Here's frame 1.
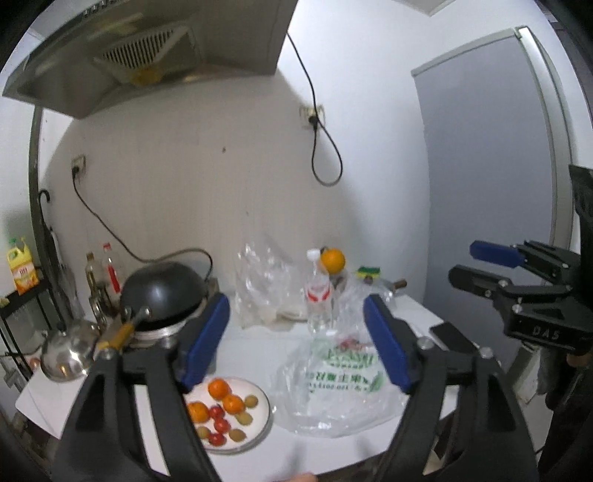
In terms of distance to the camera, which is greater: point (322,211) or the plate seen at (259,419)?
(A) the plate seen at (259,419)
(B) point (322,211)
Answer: (B)
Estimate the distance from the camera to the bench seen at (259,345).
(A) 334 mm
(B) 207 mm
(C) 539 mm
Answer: (C)
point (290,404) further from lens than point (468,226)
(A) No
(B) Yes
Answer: (A)
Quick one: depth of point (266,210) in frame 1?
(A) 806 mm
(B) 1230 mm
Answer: (A)
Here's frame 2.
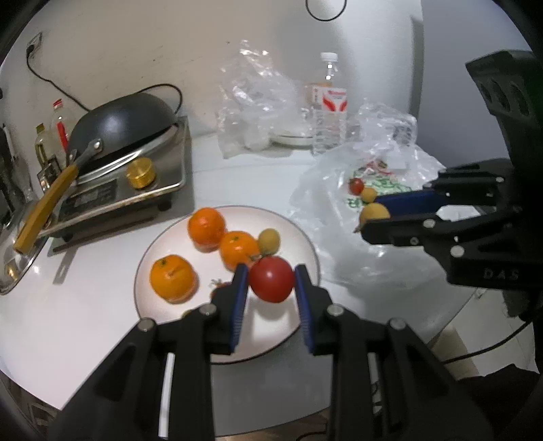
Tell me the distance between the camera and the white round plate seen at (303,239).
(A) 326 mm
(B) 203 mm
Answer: (B)
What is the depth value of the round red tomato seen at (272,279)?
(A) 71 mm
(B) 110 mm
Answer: (B)
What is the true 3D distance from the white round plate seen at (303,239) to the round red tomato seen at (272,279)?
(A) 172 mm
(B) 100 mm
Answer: (B)
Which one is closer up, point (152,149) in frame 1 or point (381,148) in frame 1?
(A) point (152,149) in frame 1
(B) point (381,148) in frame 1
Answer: (A)
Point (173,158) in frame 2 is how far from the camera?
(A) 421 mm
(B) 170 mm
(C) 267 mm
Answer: (C)
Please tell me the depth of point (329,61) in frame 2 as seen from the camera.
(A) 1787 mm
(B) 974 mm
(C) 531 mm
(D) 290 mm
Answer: (D)
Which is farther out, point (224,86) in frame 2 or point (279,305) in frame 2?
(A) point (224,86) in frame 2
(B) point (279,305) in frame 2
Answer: (A)
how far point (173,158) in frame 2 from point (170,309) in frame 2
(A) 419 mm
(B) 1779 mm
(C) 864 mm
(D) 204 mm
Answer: (D)
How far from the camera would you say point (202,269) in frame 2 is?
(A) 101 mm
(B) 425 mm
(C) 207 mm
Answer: (C)
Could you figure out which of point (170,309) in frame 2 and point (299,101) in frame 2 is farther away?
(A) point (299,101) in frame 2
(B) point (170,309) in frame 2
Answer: (A)
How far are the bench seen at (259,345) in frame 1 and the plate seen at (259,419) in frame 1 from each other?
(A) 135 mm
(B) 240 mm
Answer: (B)
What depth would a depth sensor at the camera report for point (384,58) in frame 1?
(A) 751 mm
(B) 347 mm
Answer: (A)
